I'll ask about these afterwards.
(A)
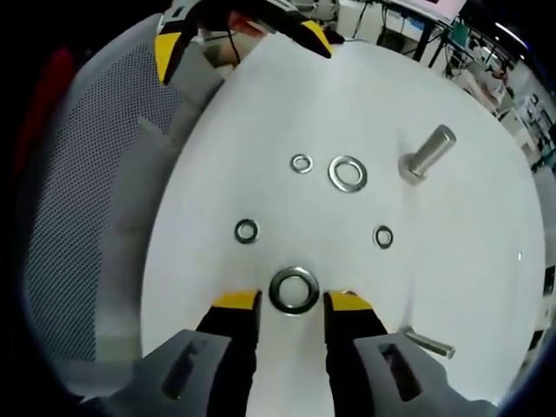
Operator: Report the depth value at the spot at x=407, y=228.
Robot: 13.6 centimetres.
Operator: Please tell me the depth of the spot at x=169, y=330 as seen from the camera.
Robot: 11.3 centimetres.
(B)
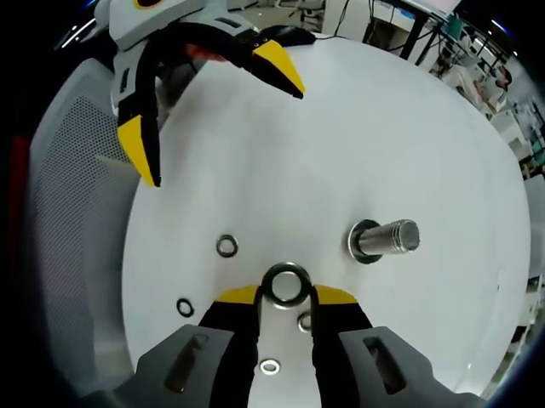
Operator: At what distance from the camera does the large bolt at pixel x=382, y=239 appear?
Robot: 9.0 centimetres.
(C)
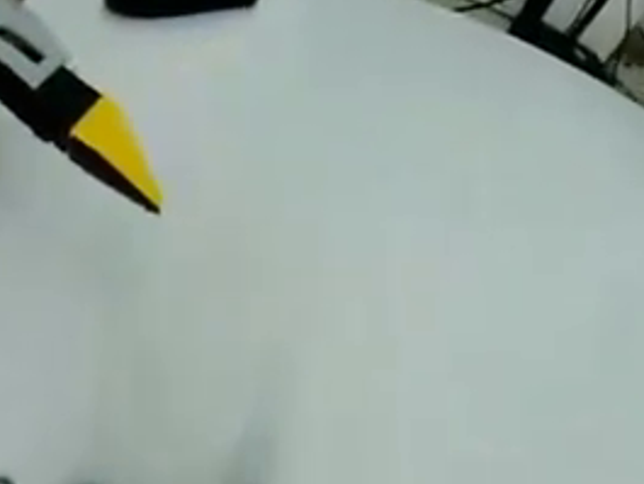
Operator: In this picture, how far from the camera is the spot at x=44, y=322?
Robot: 21.6 centimetres.
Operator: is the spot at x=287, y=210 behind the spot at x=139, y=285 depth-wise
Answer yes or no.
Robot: Yes.
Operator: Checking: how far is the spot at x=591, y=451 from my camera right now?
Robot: 26.0 centimetres.
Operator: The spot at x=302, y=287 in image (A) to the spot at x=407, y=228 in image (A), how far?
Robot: 10.4 centimetres.
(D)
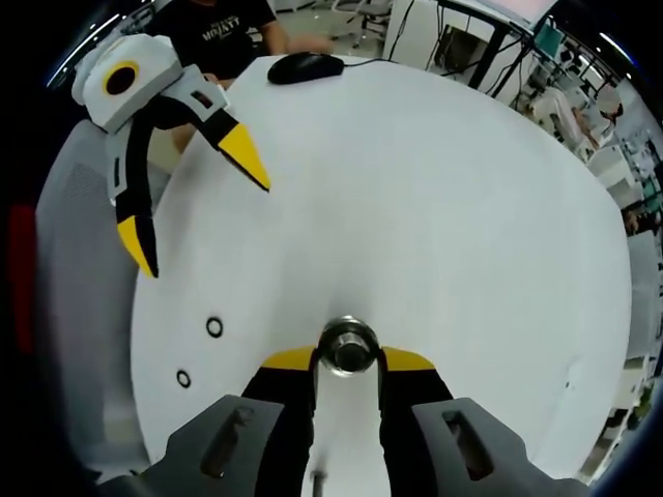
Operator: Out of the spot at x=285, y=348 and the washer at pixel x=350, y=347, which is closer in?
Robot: The washer at pixel x=350, y=347.
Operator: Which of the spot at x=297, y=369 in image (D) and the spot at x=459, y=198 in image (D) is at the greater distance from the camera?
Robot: The spot at x=459, y=198 in image (D).
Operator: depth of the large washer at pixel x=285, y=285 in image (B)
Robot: 13.0 centimetres.
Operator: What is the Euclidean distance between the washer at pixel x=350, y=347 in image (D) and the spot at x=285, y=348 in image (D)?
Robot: 7.9 centimetres.
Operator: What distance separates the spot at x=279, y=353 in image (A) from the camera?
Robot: 10.9 centimetres.
